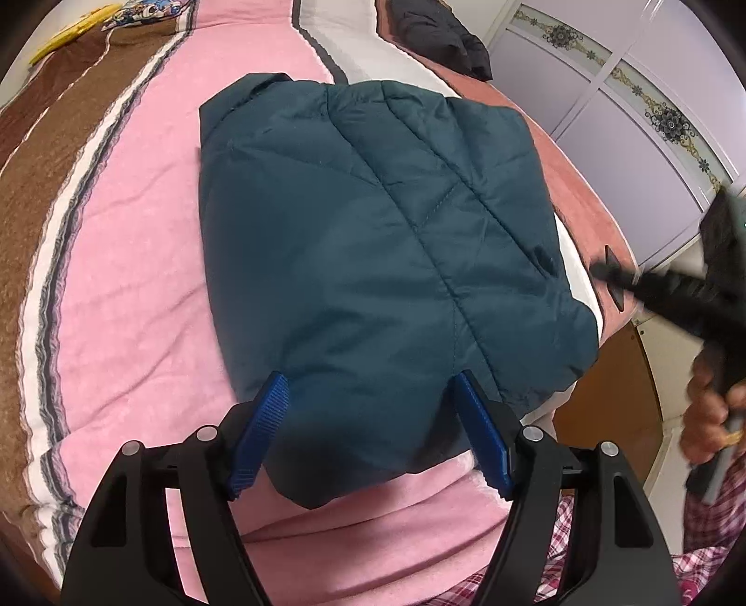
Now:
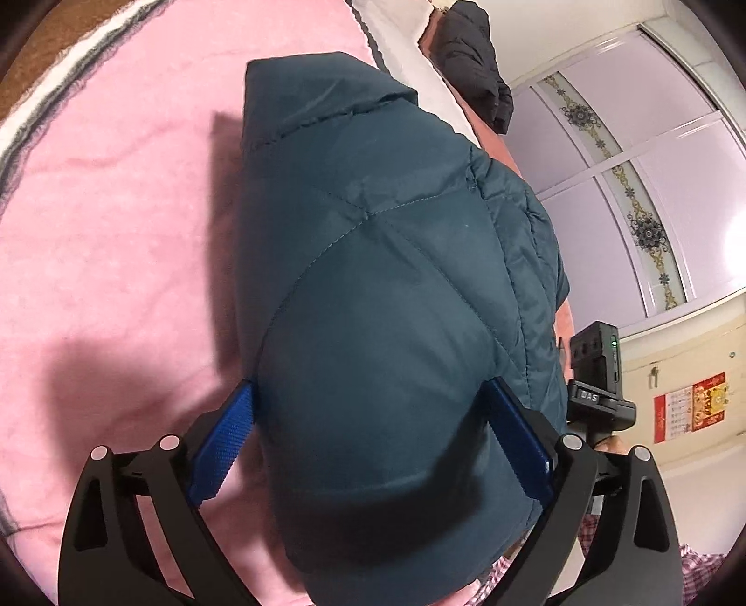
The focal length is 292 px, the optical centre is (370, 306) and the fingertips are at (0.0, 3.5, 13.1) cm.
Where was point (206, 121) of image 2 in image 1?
[192, 155]
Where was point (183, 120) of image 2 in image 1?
[176, 160]
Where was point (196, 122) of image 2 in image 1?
[186, 158]
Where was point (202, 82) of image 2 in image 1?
[184, 134]
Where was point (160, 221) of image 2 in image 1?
[174, 219]
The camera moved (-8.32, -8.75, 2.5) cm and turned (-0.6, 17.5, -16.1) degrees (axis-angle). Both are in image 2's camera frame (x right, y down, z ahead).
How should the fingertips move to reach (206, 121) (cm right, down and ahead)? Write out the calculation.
Same point in image 1: (192, 155)
Lens distortion: too large to triangulate
Depth by eye ≈ 15.0 cm
Right of the camera ≈ -11.5 cm
Down from the camera ≈ -12.9 cm
Offset = (right, down, depth) - fingertips = (-11.5, -12.9, 15.0) - (0.0, 3.5, 13.1) = (-11.5, -16.4, 1.9) cm
Between the fingers? no
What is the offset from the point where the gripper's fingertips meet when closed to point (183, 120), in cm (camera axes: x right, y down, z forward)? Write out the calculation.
Same point in image 1: (176, 160)
Lens distortion: too large to triangulate
Depth by eye ≈ 13.6 cm
Right of the camera ≈ -12.7 cm
Down from the camera ≈ -12.6 cm
Offset = (right, down, depth) - fingertips = (-12.7, -12.6, 13.6) - (0.0, 3.5, 13.1) = (-12.7, -16.1, 0.5) cm
Between the fingers? no
